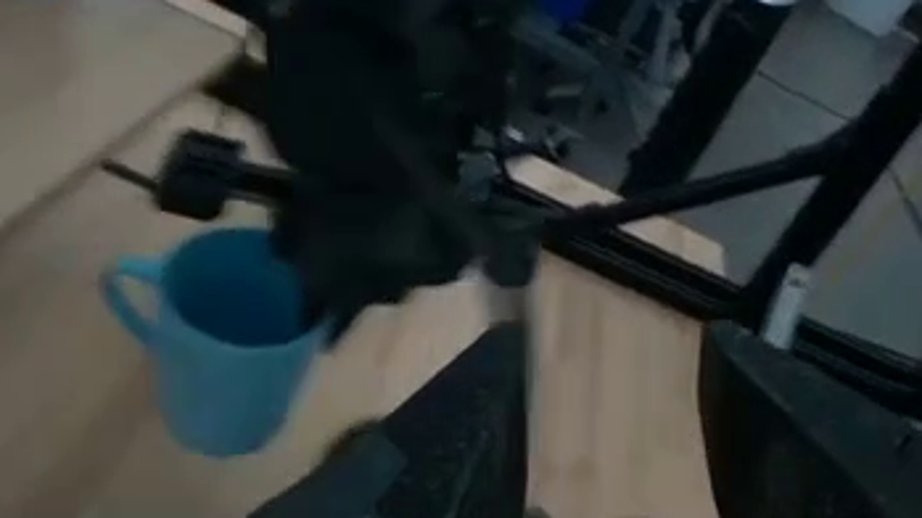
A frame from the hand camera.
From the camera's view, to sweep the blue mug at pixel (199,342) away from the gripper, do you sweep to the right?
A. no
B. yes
A
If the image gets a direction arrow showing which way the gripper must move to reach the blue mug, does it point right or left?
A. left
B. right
A
